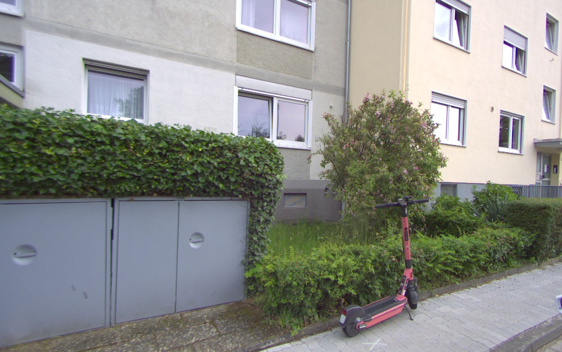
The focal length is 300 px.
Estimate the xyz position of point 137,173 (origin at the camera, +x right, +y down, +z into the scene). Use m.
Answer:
(-1.25, -0.02, 2.60)

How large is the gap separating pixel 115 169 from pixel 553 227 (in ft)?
22.7

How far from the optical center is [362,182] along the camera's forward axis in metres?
5.41

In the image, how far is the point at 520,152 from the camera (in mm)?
11171

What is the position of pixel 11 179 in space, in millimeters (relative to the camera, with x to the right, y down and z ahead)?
(-2009, 29, 2213)

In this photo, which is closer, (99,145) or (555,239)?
(99,145)

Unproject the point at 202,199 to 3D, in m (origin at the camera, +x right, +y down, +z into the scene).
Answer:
(-0.79, 0.23, 3.00)

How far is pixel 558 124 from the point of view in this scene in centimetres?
1278

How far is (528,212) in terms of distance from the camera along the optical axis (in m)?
5.10

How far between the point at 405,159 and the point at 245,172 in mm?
3786

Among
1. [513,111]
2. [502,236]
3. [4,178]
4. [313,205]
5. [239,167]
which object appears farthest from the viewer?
[513,111]

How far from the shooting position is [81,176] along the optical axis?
2.43 metres

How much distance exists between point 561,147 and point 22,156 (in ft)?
57.0

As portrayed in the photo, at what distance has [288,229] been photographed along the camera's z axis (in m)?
6.85

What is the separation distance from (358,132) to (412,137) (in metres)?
0.98

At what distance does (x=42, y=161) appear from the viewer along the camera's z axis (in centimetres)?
230

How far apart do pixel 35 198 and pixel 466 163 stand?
412 inches

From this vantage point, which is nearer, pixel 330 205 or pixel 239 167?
pixel 239 167

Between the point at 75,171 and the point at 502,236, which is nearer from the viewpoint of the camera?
the point at 75,171

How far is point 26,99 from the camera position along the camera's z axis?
5494 mm

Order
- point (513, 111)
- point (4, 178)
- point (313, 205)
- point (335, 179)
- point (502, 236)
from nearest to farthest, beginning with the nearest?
point (4, 178) → point (502, 236) → point (335, 179) → point (313, 205) → point (513, 111)

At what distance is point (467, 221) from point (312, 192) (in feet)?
13.4

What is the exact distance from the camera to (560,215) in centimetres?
526
